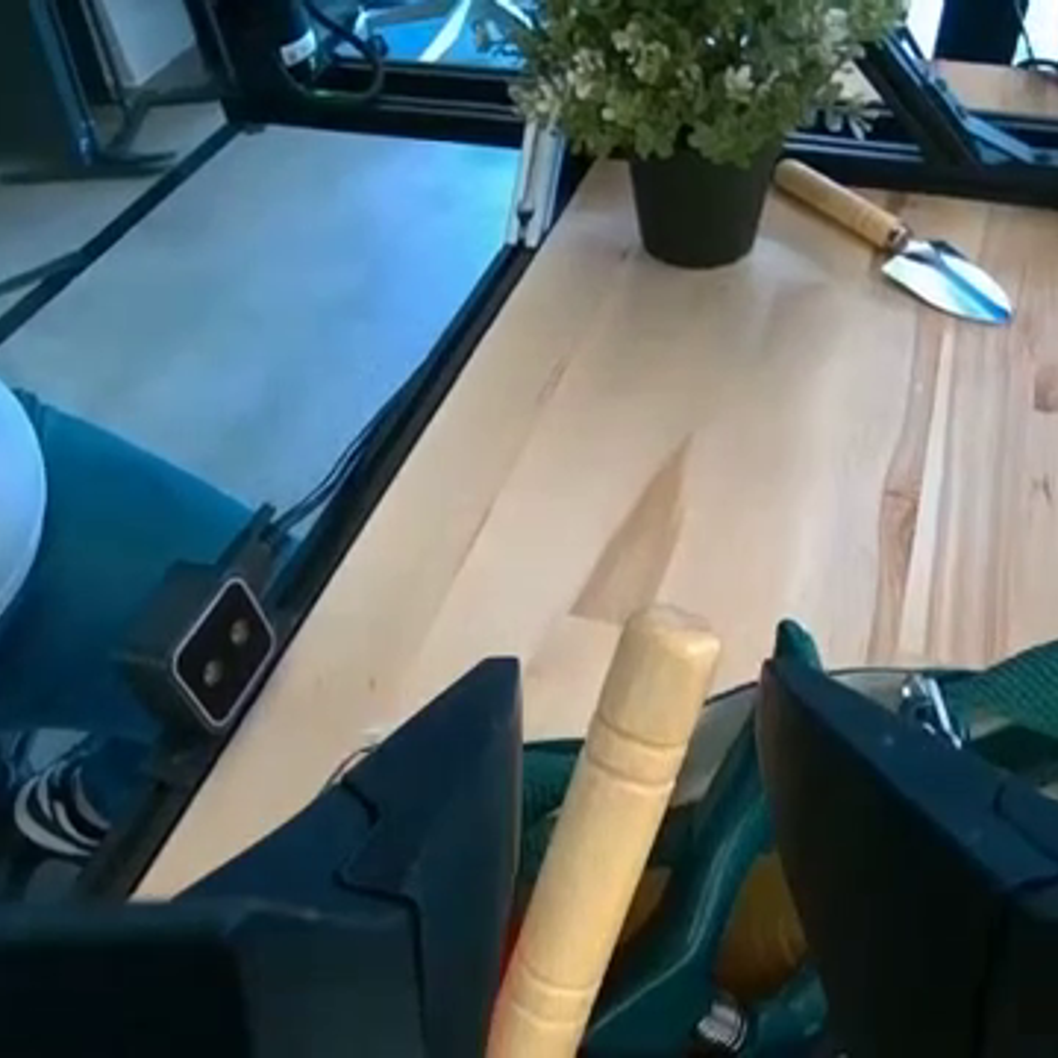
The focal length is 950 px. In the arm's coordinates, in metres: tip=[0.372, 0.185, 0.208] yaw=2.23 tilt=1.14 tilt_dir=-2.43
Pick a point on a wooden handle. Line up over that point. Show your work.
Wooden handle: at (606, 768)
Where the gripper would land: (677, 989)
Error right in the image ~ -0.009 m
Error up in the image ~ 0.017 m
Image right, in the arm's axes = (cos(yaw), sin(yaw)) = (cos(2.23), sin(2.23)) = (-0.612, 0.790)
Image up, in the arm's axes = (-sin(yaw), cos(yaw)) = (-0.790, -0.612)
Move = error right * image right + error up * image up = -0.009 * (-0.612, 0.790) + 0.017 * (-0.790, -0.612) = (-0.008, -0.018) m
Target = tip + move = (0.372, 0.185) + (-0.008, -0.018) = (0.364, 0.167) m
Length of the move = sqrt((-0.008)**2 + (-0.018)**2) = 0.01970 m
Lined up to begin with (within 0.02 m)? 0.01970 < 0.02, so yes
